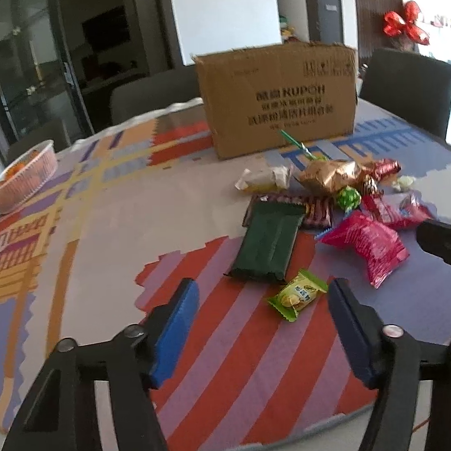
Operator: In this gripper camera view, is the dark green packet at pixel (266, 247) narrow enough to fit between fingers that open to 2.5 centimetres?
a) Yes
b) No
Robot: b)
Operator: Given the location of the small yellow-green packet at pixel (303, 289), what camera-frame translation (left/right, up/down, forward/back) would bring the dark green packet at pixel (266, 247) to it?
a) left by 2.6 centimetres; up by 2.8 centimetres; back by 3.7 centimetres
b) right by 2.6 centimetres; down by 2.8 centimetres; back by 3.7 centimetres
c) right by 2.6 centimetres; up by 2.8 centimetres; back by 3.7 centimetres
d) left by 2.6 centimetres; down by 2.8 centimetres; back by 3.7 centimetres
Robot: b)
